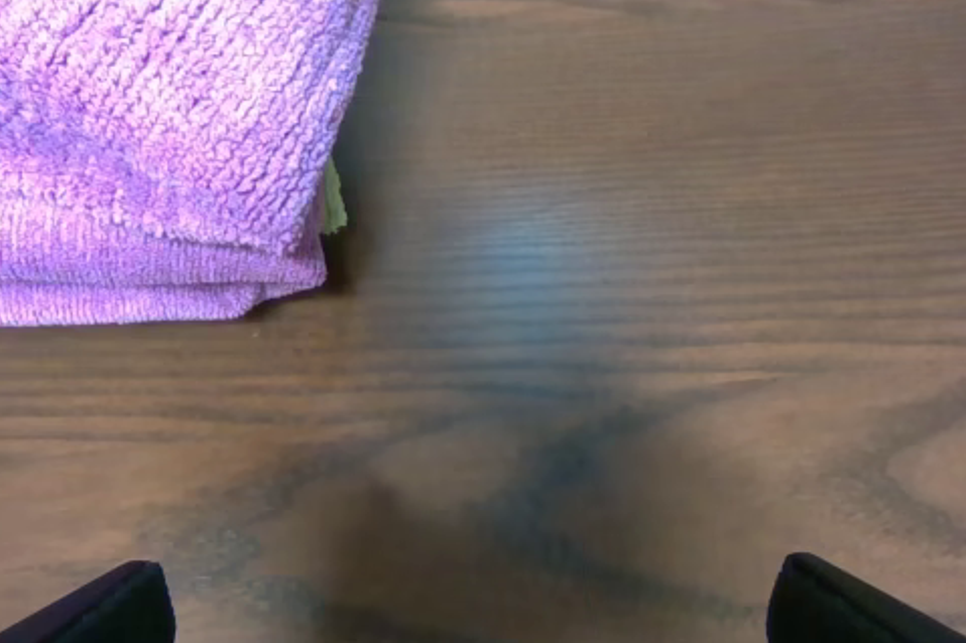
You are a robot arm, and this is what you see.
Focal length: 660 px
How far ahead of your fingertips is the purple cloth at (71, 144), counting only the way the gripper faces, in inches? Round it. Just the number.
4

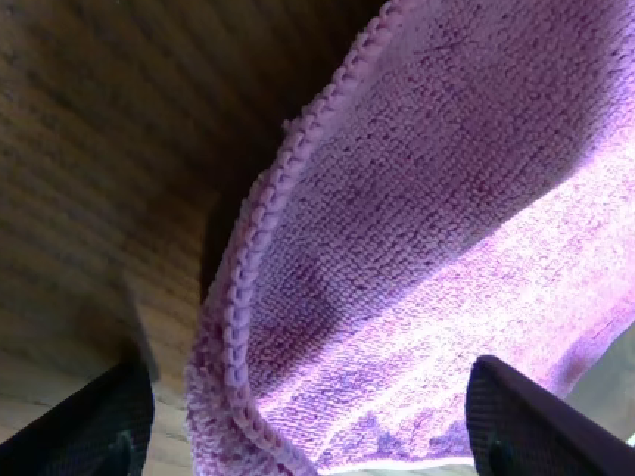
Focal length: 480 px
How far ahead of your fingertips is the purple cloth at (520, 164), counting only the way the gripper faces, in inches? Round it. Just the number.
1

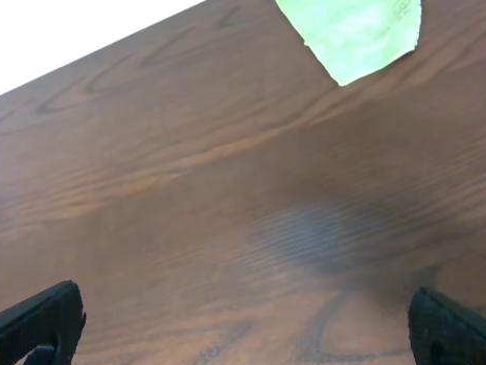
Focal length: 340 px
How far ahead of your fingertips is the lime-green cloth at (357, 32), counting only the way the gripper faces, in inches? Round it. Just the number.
15

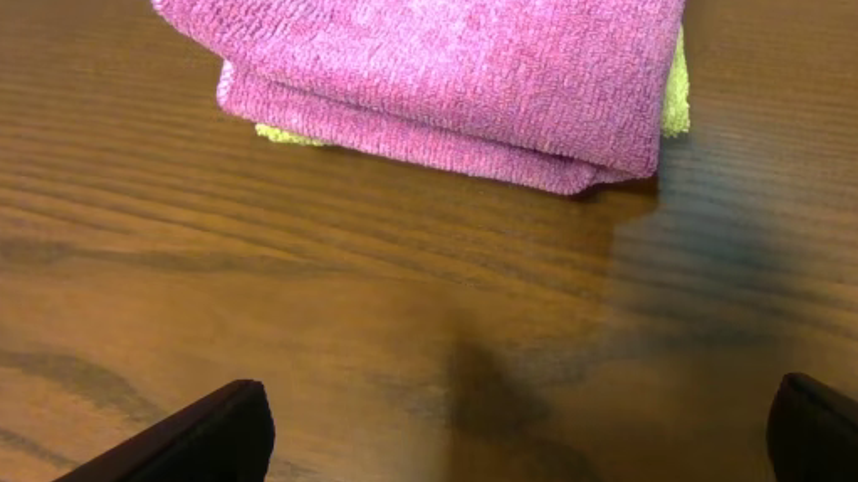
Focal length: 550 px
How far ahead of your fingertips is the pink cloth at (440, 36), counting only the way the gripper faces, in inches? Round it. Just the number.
3

